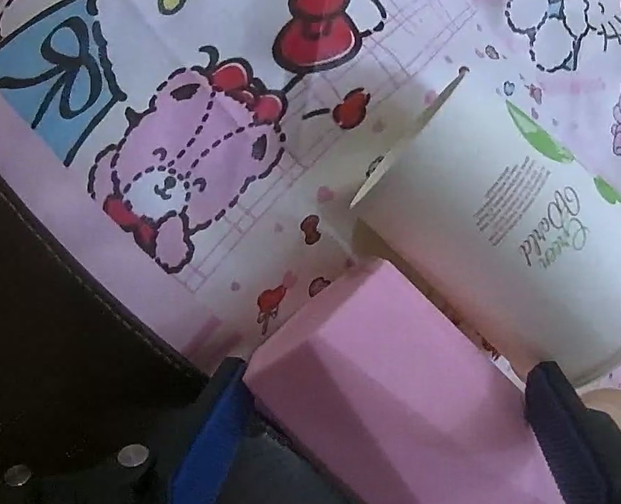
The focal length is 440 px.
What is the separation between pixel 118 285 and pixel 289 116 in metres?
0.07

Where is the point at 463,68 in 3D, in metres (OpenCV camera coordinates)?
(0.056, -0.070, 0.149)

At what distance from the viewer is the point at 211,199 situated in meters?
0.13

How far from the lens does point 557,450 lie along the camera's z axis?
0.08 m

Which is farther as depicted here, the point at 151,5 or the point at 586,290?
the point at 151,5

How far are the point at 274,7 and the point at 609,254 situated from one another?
0.12 meters

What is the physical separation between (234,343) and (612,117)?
204 millimetres

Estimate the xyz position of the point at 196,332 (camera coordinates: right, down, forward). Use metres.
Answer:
(-0.034, 0.023, 0.124)

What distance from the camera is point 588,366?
9.3cm

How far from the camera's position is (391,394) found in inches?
3.73

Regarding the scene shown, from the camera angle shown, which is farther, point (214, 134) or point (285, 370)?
point (214, 134)

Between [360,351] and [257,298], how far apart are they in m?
0.04

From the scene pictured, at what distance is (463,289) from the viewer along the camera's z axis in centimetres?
10.4

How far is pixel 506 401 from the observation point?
0.10 meters

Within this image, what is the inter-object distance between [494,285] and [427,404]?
0.107 ft

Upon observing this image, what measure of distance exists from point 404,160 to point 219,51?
0.07m

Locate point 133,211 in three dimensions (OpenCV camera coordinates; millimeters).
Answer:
(-51, -11, 119)

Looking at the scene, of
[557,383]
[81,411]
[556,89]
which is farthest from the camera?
[556,89]

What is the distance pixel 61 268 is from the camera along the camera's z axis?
11.0 cm

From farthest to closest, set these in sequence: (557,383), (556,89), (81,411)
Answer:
(556,89) → (81,411) → (557,383)

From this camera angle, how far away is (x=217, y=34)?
0.12 metres

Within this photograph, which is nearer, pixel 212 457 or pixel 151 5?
pixel 212 457

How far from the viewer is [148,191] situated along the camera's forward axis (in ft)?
0.40
